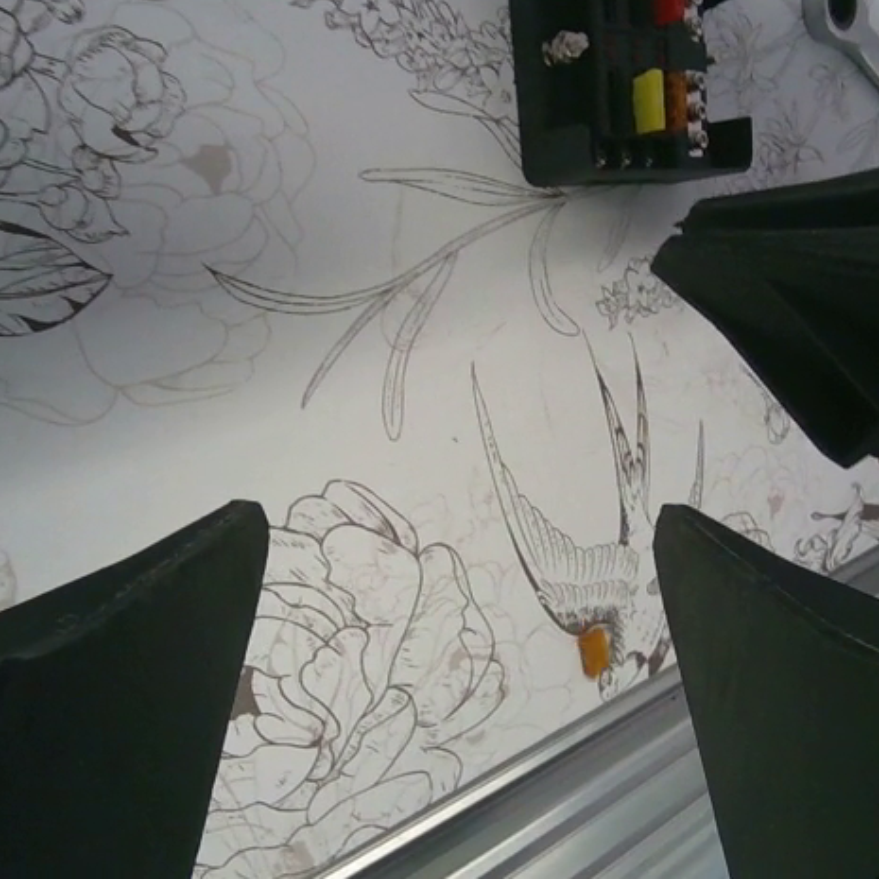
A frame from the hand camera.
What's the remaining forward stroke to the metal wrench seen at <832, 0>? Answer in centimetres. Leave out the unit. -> 29.7
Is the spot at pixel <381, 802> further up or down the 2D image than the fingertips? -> down
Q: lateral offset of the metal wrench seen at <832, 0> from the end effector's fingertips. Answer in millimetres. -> 181 right
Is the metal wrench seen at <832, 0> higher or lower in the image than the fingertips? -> higher
